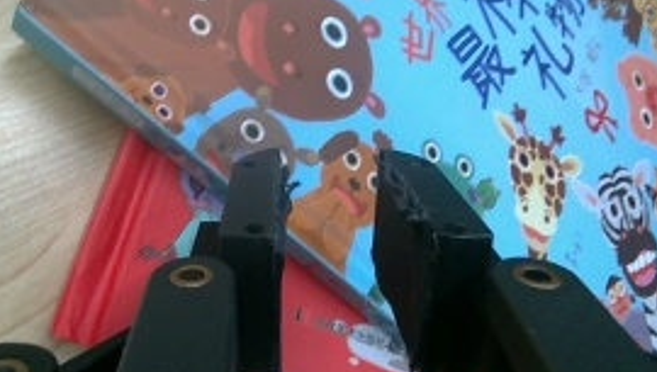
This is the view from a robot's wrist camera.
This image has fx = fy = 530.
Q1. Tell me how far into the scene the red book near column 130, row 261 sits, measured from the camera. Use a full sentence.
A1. The camera is separated from the red book near column 130, row 261 by 11.7 centimeters.

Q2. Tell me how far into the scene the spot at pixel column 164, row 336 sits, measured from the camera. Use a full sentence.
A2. The camera is separated from the spot at pixel column 164, row 336 by 6.0 centimeters.

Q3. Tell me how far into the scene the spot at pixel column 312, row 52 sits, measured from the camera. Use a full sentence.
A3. The camera is separated from the spot at pixel column 312, row 52 by 14.3 centimeters.

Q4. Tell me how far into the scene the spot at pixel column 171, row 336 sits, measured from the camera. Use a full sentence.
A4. The camera is separated from the spot at pixel column 171, row 336 by 6.0 centimeters.

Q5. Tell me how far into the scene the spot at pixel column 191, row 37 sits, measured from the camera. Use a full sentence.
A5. The camera is separated from the spot at pixel column 191, row 37 by 11.5 centimeters.

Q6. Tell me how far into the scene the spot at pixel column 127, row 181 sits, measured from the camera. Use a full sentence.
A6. The camera is separated from the spot at pixel column 127, row 181 by 12.1 centimeters.

